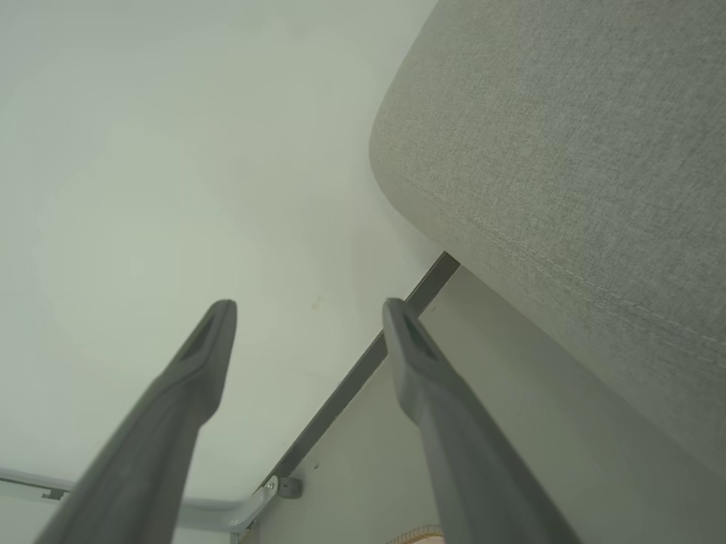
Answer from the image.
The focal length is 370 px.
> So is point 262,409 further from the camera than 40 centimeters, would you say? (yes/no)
yes
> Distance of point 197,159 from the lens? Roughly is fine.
52 centimeters
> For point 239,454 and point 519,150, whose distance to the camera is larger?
point 239,454
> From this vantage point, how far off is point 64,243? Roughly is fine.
51 centimeters
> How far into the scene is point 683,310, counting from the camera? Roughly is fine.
16 centimeters
